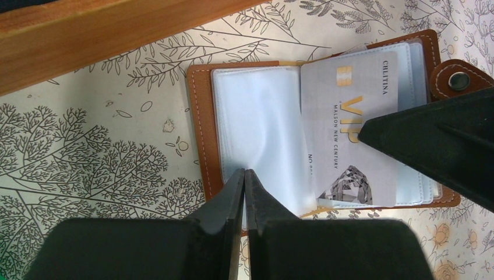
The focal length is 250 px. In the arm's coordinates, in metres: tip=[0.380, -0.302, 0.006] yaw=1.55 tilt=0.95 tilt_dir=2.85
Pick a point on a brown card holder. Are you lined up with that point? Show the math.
Brown card holder: pixel (440, 71)
Going straight down, the gripper lands at: (240, 173)
Gap right in the image ≈ 0.090 m
Gap up in the image ≈ 0.055 m
Image right, in the arm's axes = (cos(yaw), sin(yaw)) = (cos(1.55), sin(1.55)) = (0.021, 1.000)
Image up, in the arm's axes = (-sin(yaw), cos(yaw)) = (-1.000, 0.021)
Move = gap right · image right + gap up · image up = 0.090 · (0.021, 1.000) + 0.055 · (-1.000, 0.021) = (-0.053, 0.091) m
New position = tip + move = (0.380, -0.302) + (-0.053, 0.091) = (0.327, -0.211) m
Length of the move = √((-0.053)² + 0.091²) = 0.105 m
Lined up (within 0.02 m)? 0.105 ≥ 0.02, so no
